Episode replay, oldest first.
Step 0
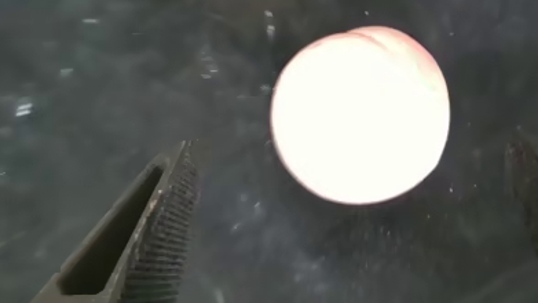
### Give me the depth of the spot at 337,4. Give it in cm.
18.3

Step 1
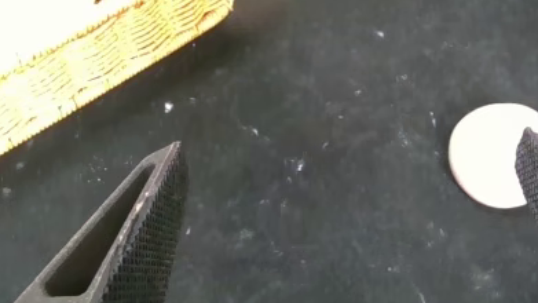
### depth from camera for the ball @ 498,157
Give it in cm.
28.1

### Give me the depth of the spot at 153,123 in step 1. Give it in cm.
29.0

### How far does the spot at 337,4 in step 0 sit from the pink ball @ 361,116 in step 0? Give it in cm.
5.3

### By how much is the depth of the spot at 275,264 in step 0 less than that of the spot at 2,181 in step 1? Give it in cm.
6.4

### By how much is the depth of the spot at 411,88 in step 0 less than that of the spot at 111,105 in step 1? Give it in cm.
13.6

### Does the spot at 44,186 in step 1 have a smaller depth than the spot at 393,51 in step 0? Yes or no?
no

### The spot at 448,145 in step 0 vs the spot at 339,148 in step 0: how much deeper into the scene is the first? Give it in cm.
4.1

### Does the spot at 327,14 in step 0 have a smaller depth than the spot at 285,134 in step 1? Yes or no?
yes

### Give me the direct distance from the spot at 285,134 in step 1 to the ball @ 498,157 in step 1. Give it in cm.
14.3

